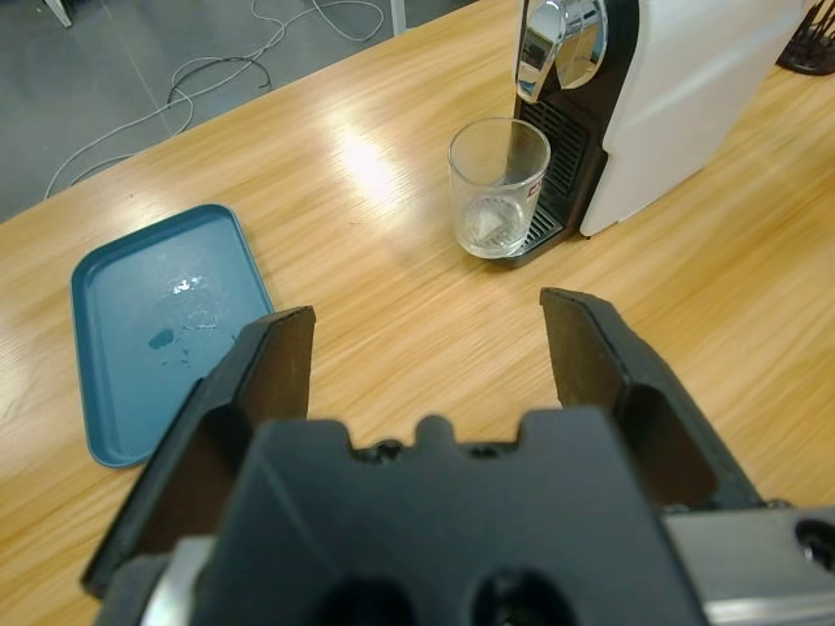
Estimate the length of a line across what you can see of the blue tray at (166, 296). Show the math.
Real span ≈ 17.3 cm
Edges: (79, 370), (267, 292)
Span in pixels = √((267 - 79)² + (370 - 292)²) = 204 px
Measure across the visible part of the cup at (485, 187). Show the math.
Real span ≈ 6.3 cm
Edges: (452, 187), (540, 187)
Span in pixels = 540 - 452 = 88 px
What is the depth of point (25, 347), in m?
0.36
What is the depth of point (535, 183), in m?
0.27
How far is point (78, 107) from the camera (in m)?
1.79
